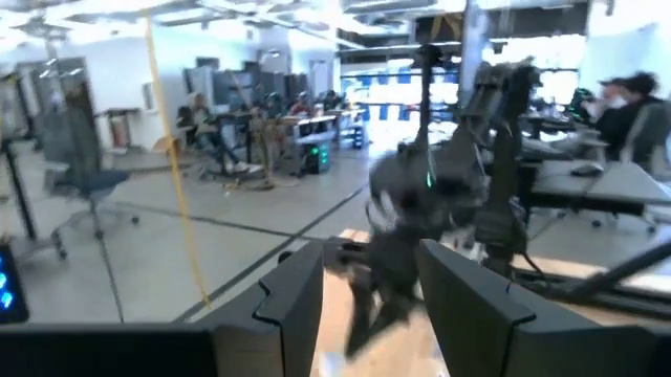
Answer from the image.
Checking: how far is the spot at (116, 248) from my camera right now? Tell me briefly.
Its depth is about 2717 mm.
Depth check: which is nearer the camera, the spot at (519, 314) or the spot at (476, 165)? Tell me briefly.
The spot at (519, 314).
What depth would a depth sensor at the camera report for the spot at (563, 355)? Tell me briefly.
It's roughly 47 mm from the lens.
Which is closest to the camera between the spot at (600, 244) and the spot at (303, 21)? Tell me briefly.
The spot at (600, 244), by the look of it.
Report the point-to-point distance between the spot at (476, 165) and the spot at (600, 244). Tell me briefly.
About 2896 mm.
